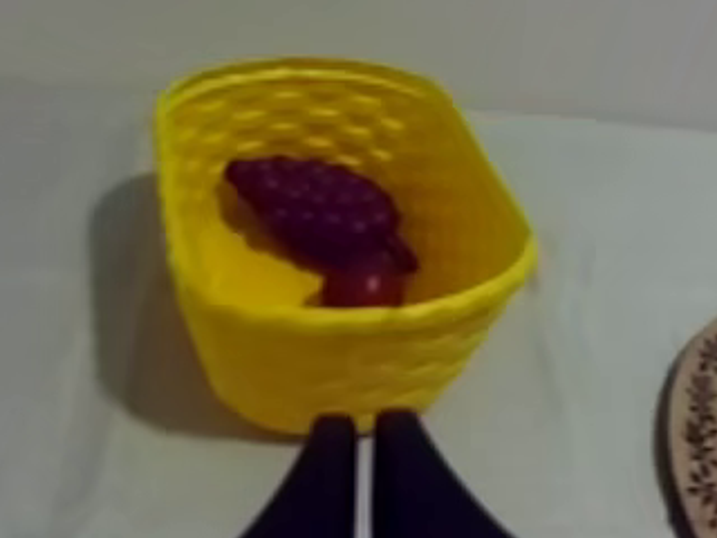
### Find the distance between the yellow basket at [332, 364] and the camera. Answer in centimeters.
around 40.3 centimeters

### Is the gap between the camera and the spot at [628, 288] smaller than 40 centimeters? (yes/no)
no

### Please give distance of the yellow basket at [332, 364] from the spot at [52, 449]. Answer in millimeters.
around 172 millimeters

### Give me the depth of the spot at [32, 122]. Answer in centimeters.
around 67.8 centimeters

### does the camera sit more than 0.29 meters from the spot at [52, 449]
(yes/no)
yes

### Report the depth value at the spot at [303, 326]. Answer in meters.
around 0.383 meters

